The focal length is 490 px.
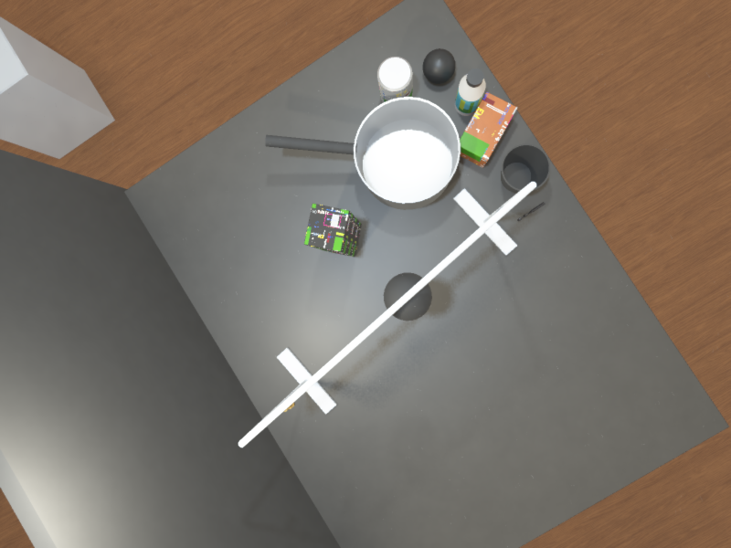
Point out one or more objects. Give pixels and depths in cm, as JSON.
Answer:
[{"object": "cup", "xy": [524, 167], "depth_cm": 101.8}, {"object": "ball", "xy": [439, 66], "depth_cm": 97.6}, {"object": "box", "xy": [485, 129], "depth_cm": 96.9}, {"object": "can", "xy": [395, 79], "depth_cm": 92.6}]

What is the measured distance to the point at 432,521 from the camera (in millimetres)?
1033

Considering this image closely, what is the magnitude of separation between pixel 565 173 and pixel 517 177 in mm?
772

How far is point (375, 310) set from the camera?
3.439 ft

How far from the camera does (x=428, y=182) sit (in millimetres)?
1036

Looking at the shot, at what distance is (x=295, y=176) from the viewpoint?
3.500 ft

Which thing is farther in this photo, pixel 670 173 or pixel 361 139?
pixel 670 173

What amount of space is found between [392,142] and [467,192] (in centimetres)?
19.0

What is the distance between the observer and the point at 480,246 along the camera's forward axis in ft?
3.376

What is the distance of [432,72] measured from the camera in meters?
0.986

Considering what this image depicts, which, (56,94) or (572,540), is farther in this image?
(572,540)

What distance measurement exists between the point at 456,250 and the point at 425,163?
0.459m

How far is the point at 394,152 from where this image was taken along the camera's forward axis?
104.3cm

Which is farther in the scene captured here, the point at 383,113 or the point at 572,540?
the point at 572,540

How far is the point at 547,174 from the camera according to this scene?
934 mm

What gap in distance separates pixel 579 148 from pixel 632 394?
97.4 centimetres

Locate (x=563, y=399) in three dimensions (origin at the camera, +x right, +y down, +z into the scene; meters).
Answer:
(0.405, 0.257, 1.011)

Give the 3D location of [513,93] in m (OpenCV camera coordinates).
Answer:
(0.512, -0.622, 1.702)
